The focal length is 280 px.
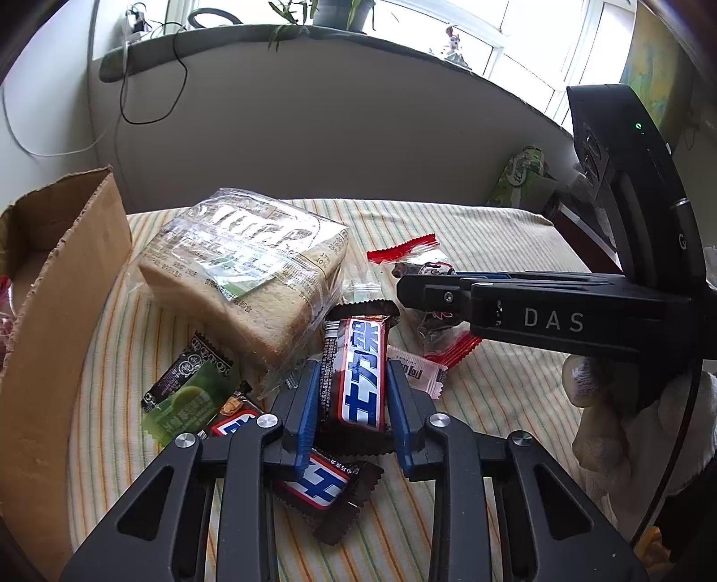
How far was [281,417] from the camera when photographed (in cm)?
8.1

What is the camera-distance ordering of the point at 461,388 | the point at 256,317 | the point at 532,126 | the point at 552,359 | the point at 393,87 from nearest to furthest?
the point at 256,317
the point at 461,388
the point at 552,359
the point at 393,87
the point at 532,126

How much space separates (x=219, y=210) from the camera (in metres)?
0.142

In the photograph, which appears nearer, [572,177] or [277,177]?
[277,177]

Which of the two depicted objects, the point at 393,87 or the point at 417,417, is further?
the point at 393,87

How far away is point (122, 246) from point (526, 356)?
0.302 meters

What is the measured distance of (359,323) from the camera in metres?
0.131

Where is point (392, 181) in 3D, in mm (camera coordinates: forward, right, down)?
(669, 103, -302)

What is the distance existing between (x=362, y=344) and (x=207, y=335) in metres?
0.077

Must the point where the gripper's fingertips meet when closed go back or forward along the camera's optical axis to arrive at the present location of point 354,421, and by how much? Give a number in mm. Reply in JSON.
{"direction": "back", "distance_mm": 36}

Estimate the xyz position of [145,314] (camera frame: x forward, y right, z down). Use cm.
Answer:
(13.1, -12.4, 1.0)

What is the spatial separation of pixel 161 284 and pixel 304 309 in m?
0.079

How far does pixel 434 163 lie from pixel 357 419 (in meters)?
0.719

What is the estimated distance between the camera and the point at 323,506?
0.082m

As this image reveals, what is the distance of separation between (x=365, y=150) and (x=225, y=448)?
0.646 metres

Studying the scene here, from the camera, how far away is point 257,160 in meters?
0.521

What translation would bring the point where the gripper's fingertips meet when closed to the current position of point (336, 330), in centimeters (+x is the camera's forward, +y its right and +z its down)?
(0.1, -0.7, -1.9)

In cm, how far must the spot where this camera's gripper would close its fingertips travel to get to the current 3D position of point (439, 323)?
5.5

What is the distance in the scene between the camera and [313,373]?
0.106 metres

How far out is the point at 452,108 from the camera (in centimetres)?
53.0

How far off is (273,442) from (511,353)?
6.70 inches

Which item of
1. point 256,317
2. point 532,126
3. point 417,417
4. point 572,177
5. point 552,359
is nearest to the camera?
point 417,417

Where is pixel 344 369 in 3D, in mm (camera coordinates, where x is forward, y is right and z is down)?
(112, -4, 30)

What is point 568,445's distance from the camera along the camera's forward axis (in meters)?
0.126

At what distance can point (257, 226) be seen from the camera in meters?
0.130

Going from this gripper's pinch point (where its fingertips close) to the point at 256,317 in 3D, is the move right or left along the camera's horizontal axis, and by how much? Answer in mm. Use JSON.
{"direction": "left", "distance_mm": 37}

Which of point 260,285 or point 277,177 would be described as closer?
point 260,285
